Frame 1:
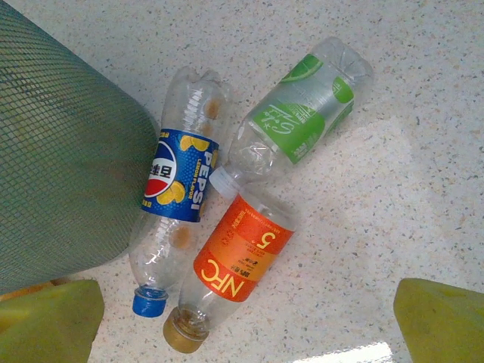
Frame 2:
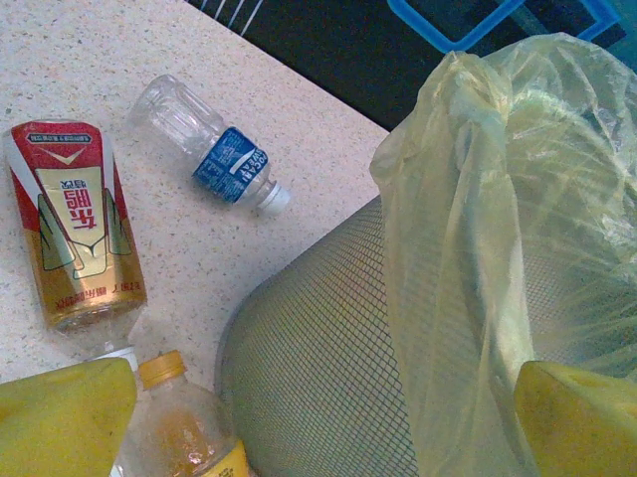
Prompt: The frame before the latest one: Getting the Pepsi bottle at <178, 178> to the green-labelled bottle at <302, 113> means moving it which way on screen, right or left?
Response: right

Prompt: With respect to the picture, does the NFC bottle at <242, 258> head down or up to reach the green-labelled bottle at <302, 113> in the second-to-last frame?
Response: up

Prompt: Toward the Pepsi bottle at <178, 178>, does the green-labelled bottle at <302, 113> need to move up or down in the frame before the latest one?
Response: down

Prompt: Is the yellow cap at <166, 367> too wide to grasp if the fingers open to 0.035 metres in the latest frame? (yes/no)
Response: no

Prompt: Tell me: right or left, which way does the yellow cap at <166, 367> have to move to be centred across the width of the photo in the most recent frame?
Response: right

